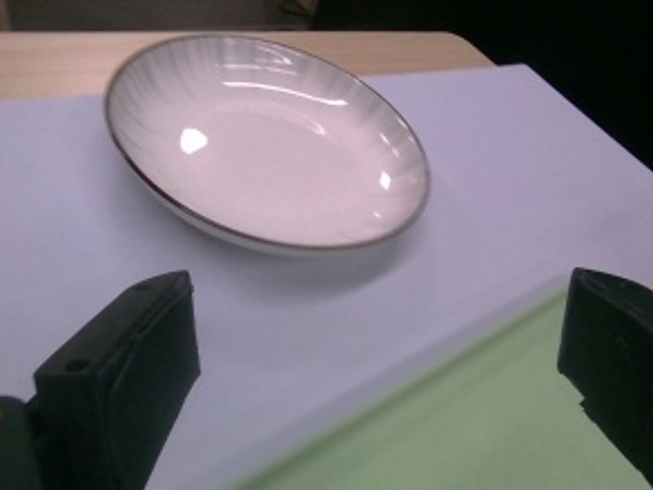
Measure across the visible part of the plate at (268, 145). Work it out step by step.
True size ≈ 17.6 cm
Edge pixels: (110, 83), (422, 208)
Apparent size = √((422 − 110)² + (208 − 83)²) = 336 px
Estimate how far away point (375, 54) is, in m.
0.49
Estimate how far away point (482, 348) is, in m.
0.25
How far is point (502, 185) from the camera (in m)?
0.37
